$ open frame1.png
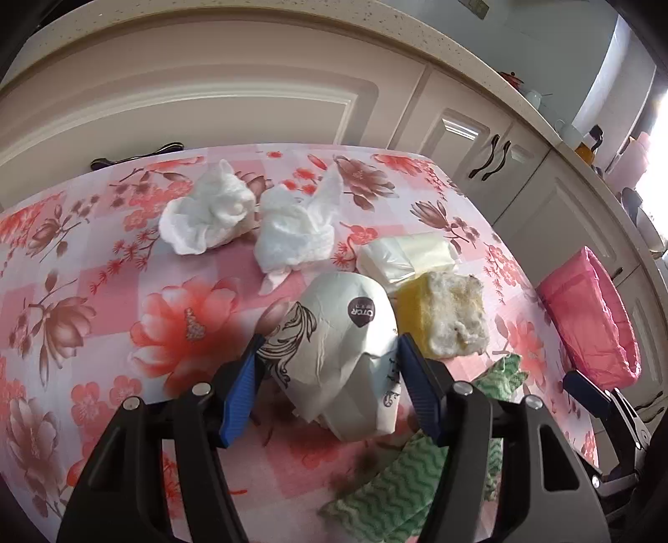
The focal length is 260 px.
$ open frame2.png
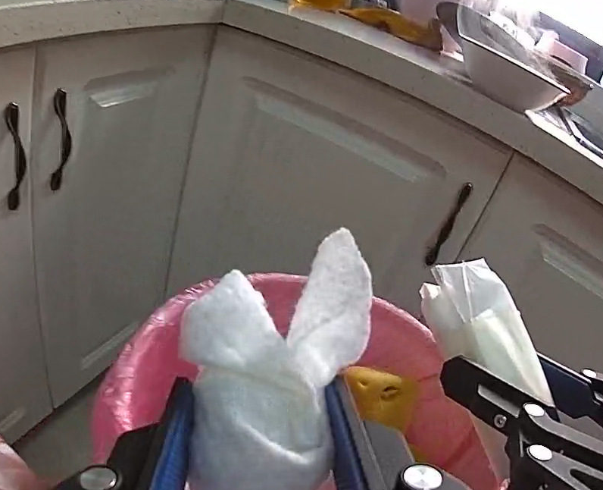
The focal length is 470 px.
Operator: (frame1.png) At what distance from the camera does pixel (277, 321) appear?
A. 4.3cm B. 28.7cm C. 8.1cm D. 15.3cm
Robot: D
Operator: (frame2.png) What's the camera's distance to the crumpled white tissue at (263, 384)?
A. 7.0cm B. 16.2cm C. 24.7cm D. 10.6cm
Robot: D
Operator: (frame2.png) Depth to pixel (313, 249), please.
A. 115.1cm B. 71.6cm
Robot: B
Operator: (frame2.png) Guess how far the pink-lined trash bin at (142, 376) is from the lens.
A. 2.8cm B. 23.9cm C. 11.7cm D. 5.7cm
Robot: B
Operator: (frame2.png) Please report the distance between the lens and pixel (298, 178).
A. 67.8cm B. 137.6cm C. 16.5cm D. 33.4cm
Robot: A
